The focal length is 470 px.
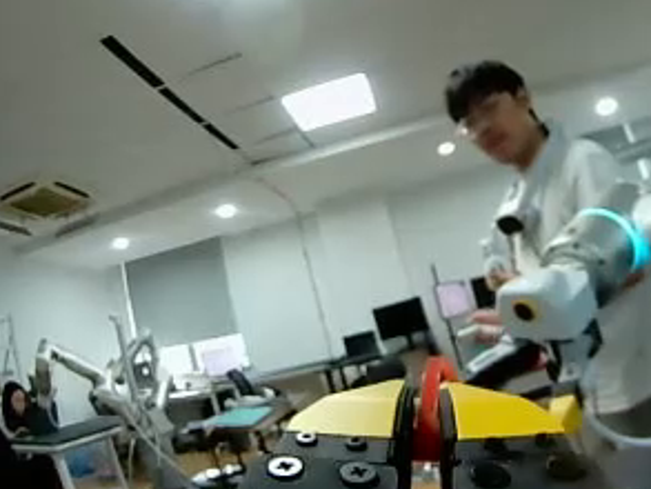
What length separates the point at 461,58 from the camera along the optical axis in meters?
2.974

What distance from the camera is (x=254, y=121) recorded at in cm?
327.8

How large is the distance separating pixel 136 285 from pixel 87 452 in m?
2.247

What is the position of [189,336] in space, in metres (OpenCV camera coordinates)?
(-1.697, 1.148, 5.592)

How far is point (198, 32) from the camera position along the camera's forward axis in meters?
2.162

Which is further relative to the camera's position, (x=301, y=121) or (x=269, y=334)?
(x=269, y=334)

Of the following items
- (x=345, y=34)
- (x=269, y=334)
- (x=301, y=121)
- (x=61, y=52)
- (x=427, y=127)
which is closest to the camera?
(x=61, y=52)

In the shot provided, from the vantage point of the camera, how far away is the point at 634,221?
0.461 m

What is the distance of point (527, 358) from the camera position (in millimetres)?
457

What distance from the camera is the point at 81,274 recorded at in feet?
17.223

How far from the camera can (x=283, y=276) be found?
5.380 m

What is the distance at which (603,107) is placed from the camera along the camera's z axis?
4045mm

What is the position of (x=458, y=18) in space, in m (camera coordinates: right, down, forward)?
(0.757, -1.343, 2.489)

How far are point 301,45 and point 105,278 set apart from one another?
174.43 inches

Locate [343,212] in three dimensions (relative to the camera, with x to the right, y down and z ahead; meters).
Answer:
(0.198, -0.359, 5.276)

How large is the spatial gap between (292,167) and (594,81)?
286.6 centimetres

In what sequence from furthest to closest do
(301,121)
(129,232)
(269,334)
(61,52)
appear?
(269,334) → (129,232) → (301,121) → (61,52)

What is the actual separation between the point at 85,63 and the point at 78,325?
374.3 cm

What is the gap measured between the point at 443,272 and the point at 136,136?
3430 millimetres

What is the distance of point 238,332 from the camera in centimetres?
543.4

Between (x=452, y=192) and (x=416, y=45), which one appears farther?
(x=452, y=192)

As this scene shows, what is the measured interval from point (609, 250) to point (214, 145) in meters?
3.324
